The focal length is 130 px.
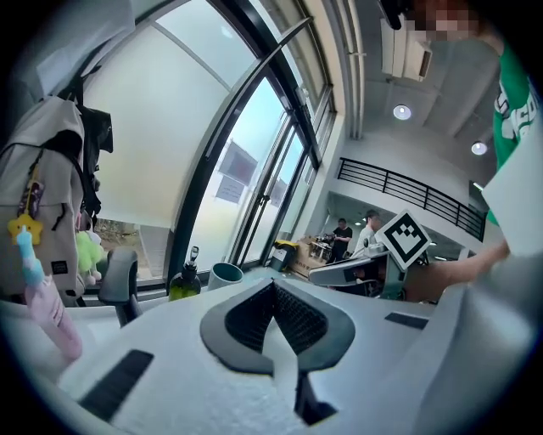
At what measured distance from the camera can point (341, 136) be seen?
10.305 feet

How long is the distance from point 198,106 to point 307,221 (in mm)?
2847

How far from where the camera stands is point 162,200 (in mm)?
759

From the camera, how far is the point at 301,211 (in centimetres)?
306.9

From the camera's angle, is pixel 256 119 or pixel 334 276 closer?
pixel 334 276

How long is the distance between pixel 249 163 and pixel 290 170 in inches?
37.95

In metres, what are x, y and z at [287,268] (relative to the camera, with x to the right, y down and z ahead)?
(0.347, 1.146, 2.563)

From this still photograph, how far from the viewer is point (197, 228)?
1.062 meters

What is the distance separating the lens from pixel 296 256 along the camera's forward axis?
2524 mm

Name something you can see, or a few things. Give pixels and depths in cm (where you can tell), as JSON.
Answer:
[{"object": "pale pink tube", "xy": [49, 310]}, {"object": "round teal cup", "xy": [225, 276], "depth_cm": 31.4}, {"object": "cream fabric backpack", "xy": [59, 185]}, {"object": "yellow star charm", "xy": [19, 225]}, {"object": "dark green glass pump bottle", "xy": [183, 281]}, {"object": "black curved tap", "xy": [118, 285]}]

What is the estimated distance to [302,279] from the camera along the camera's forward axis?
7.730 feet

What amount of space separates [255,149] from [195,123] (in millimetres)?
682

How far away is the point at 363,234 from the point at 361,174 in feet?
10.233

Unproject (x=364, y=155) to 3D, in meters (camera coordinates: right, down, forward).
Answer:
(3.223, -1.997, 3.599)

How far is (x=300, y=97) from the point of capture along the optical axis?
1.358 m

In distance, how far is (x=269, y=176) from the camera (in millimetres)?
1585

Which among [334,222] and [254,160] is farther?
[334,222]

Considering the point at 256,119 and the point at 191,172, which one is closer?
the point at 191,172
